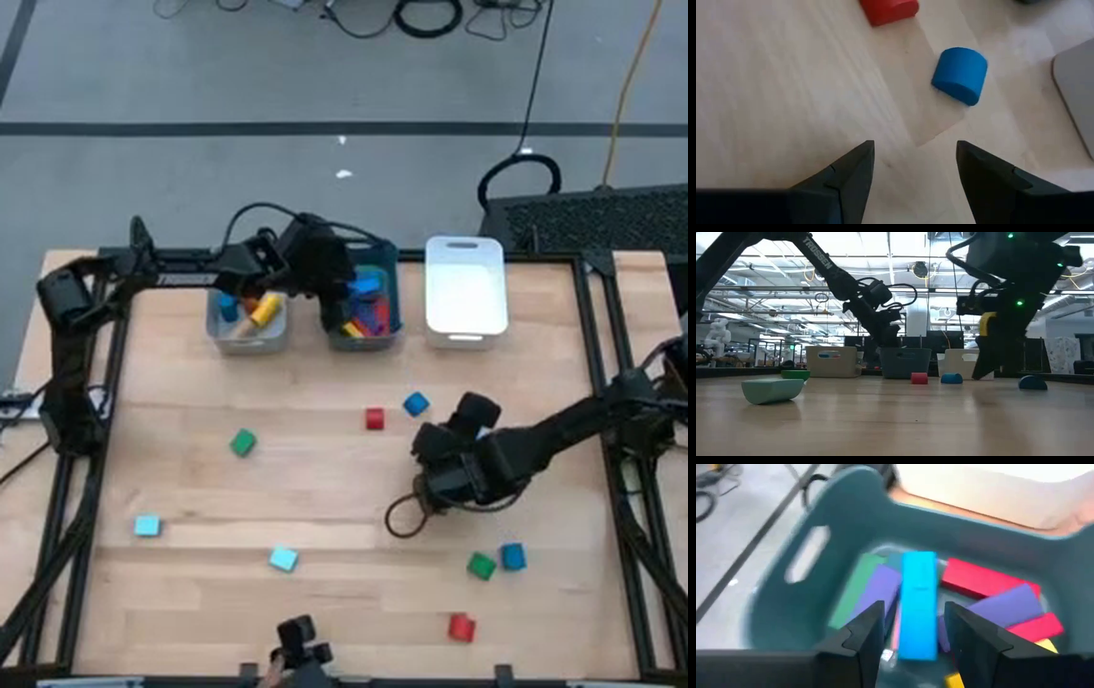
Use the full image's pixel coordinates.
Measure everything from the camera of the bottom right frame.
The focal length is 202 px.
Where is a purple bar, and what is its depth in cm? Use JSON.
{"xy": [877, 591], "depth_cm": 15.2}
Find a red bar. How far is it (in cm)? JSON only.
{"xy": [979, 579], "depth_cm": 16.3}
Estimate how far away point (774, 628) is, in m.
0.124
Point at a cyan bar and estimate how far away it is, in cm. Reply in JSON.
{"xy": [919, 604], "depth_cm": 13.2}
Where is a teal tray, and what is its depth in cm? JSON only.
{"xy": [790, 545], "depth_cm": 12.6}
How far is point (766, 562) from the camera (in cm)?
123.0
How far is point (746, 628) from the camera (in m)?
0.106
